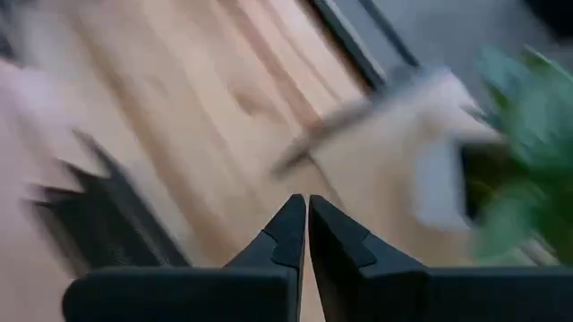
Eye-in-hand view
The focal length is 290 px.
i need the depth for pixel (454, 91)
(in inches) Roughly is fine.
12 inches, roughly.
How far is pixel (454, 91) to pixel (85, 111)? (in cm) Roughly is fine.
It's about 43 centimeters.
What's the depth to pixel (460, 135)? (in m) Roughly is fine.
0.30 meters from the camera.
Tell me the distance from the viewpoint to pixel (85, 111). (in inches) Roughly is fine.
That's 14 inches.
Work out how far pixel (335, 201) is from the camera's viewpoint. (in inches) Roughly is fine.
The depth is 10 inches.
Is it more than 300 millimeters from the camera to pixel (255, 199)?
yes
